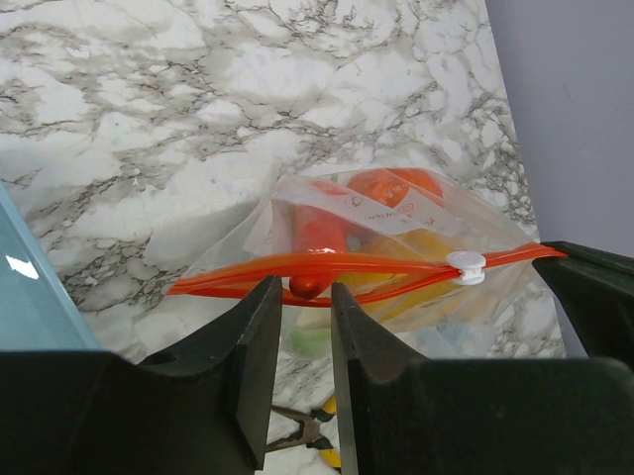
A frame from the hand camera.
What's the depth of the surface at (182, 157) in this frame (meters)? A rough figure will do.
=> around 0.34 m
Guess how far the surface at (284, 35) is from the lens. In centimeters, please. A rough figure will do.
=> around 41 cm
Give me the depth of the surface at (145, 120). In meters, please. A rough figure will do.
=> around 0.33 m
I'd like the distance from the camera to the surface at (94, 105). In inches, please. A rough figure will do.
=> around 12 in
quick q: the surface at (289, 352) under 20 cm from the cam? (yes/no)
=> no
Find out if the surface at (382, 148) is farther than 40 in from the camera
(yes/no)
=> no
